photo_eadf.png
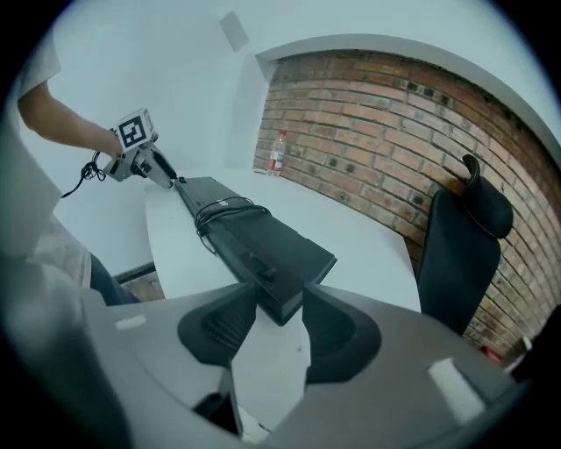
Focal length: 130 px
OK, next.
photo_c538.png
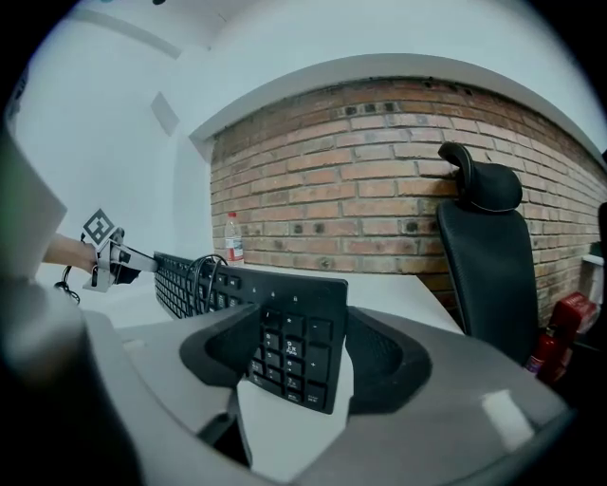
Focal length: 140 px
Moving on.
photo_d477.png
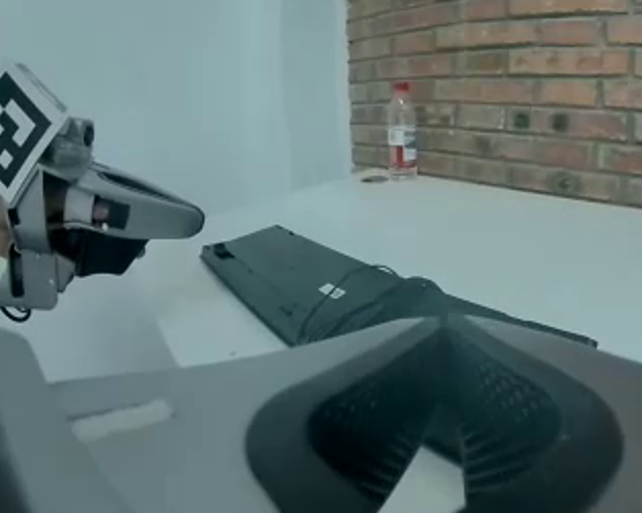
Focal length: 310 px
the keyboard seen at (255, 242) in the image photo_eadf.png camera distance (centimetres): 15.6
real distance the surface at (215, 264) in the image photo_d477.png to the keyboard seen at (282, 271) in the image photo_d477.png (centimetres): 9.9
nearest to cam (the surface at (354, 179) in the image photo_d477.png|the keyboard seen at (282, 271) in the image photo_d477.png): keyboard seen at (282, 271) in the image photo_d477.png
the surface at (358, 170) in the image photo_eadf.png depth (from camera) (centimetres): 46.4
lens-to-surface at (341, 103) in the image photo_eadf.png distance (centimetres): 42.1
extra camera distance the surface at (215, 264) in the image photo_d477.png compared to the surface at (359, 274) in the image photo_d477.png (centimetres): 7.9
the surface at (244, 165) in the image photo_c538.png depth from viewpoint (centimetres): 57.3
